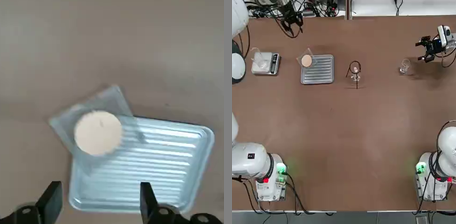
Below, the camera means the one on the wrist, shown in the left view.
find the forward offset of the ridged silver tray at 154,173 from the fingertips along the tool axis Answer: around 24.7 cm
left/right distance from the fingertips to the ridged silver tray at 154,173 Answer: right: 8.7 cm
